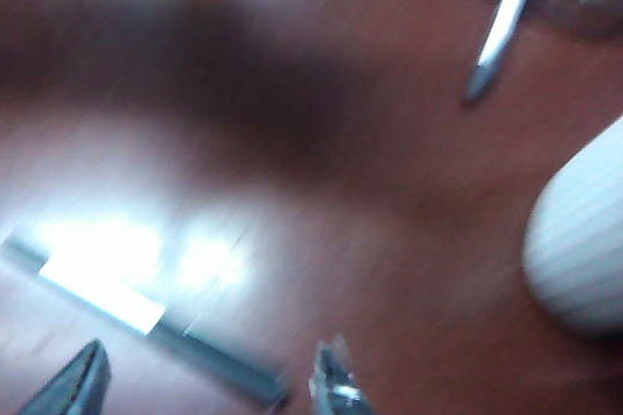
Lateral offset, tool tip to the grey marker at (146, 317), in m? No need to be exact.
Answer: Approximately 0.04 m left.
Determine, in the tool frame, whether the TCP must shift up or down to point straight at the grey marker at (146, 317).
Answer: You'd move down.
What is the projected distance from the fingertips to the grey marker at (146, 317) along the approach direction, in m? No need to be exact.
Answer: Still 0.09 m.
